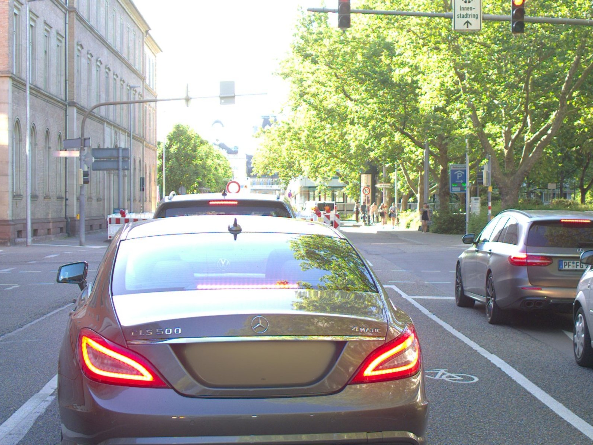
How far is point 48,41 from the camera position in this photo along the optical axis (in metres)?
49.9

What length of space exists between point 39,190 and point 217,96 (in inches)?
298

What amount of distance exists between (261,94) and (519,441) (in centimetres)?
4010

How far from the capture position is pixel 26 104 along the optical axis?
1785 inches

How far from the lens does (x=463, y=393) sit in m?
10.4

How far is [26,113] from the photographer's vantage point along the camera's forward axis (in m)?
45.5

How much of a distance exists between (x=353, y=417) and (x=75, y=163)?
5151 cm

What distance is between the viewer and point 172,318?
5.64m

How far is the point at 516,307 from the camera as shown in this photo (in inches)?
620

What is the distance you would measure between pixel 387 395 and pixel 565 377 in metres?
6.15

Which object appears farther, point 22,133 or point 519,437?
point 22,133

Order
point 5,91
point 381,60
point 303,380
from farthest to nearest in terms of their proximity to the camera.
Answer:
point 381,60, point 5,91, point 303,380

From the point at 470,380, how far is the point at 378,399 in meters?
5.44

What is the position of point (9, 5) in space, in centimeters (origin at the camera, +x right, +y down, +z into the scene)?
(-1001, -749, 4412)

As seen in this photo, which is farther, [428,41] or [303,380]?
[428,41]

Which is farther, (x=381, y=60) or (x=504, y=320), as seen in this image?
(x=381, y=60)

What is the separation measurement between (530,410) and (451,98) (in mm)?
46045

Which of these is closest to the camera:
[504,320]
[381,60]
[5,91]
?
[504,320]

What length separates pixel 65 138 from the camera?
53597 millimetres

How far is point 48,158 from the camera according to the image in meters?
49.8

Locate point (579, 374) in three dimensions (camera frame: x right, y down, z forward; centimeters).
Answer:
(260, 139, 1170)

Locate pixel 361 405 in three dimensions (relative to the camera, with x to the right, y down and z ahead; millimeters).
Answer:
(298, 829, 5813)

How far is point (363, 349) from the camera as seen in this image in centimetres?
588
